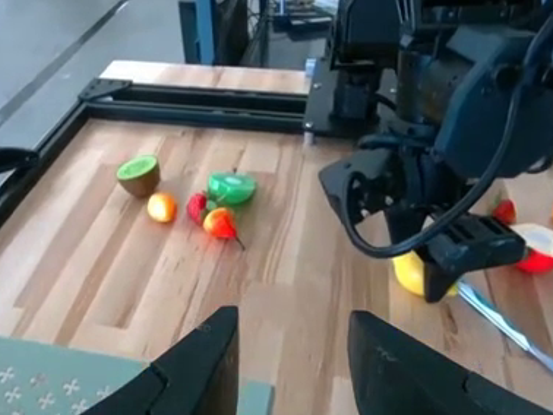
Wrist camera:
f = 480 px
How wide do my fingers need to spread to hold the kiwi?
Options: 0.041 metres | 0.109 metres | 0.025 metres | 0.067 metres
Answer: 0.041 metres
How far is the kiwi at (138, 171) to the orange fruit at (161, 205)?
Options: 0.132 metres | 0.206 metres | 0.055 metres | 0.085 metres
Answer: 0.055 metres
